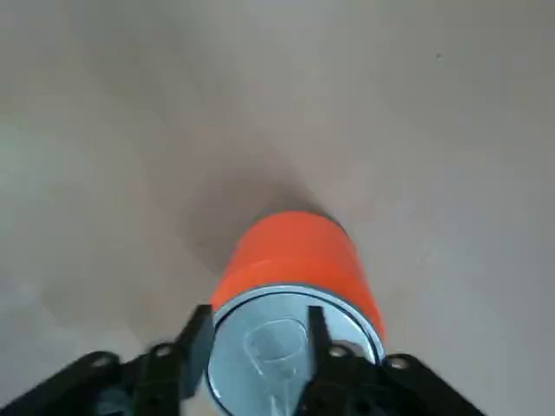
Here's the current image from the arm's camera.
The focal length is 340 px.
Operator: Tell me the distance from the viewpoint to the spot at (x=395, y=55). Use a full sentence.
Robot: Relative to the camera, the spot at (x=395, y=55) sits at a depth of 0.397 metres.
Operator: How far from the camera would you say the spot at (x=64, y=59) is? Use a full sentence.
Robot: Looking through the camera, the spot at (x=64, y=59) is about 0.415 metres away.
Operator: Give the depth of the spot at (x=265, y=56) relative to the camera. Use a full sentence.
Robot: Along the camera's viewing axis, the spot at (x=265, y=56) is 0.404 metres out.
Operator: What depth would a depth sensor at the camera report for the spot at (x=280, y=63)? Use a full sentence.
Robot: The spot at (x=280, y=63) lies at roughly 0.405 metres from the camera.
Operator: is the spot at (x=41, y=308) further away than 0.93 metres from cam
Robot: no
